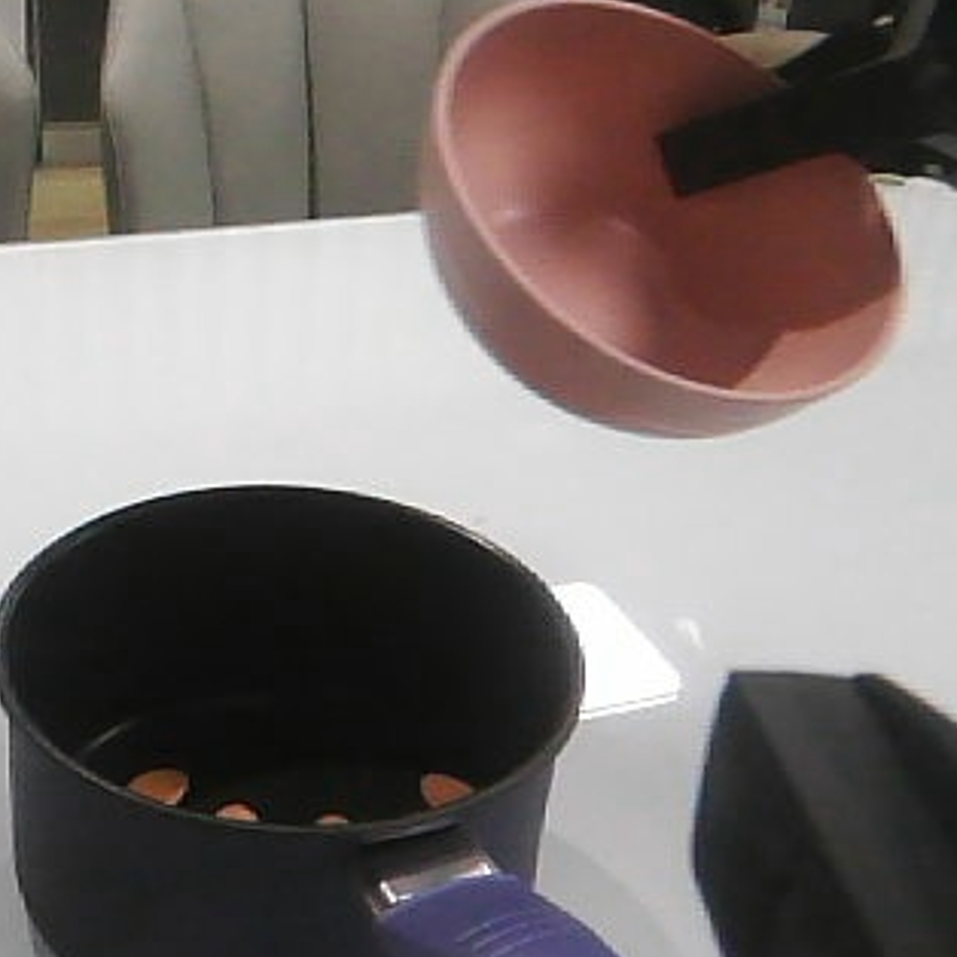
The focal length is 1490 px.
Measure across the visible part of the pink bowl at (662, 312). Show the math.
Actual size ≈ 13.0 cm
Edge pixels: (461, 38), (808, 397)
Size in pixels = sqrt((808 - 461)^2 + (397 - 38)^2) = 499 px
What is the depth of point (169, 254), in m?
0.941
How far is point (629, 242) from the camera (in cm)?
44.1
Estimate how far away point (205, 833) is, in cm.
36.4
